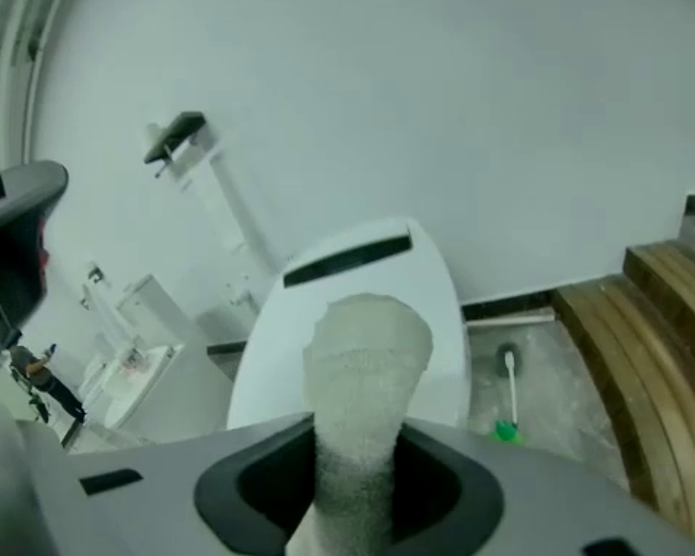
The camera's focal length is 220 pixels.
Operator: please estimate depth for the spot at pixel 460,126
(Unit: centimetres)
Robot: approx. 50.2 cm
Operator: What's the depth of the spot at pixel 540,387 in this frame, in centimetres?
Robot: approx. 47.0 cm
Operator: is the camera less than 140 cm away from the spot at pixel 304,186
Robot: yep
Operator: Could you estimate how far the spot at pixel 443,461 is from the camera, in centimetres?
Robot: approx. 5.2 cm
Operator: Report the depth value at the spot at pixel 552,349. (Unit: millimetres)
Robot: approx. 530 mm
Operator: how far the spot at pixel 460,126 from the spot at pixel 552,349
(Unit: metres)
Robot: approx. 0.723 m
